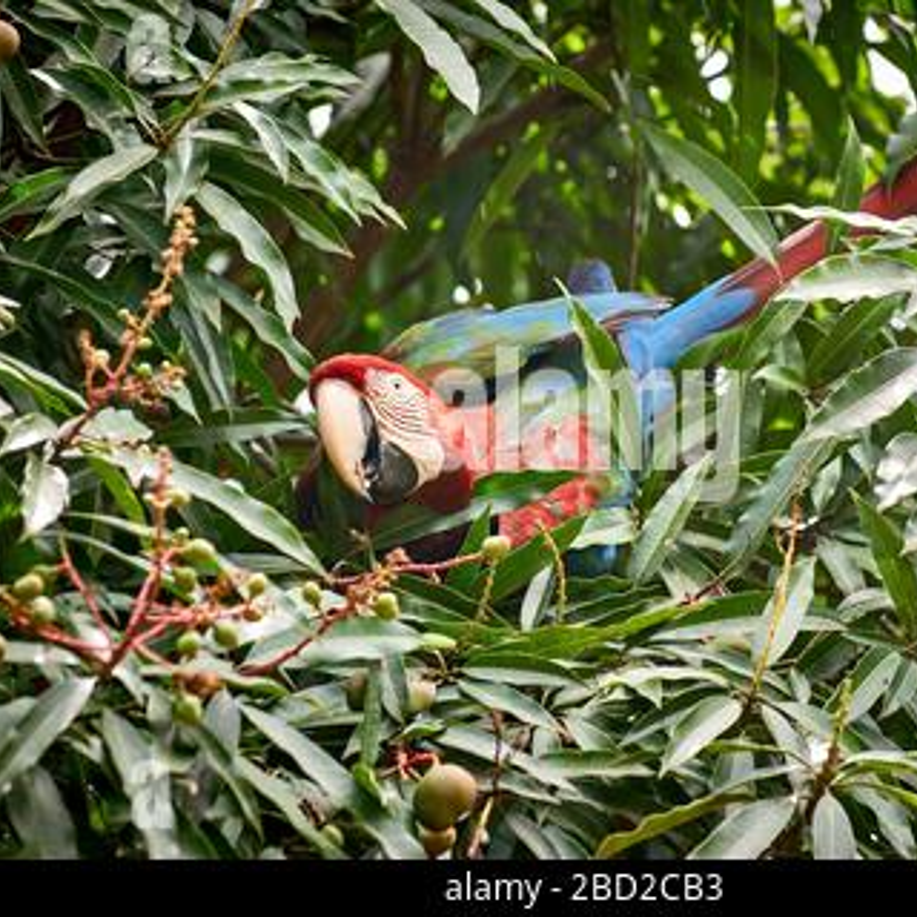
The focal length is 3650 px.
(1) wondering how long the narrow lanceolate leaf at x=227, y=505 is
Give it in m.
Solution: ~0.17 metres
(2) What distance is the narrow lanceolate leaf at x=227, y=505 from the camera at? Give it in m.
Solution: ~2.55 metres
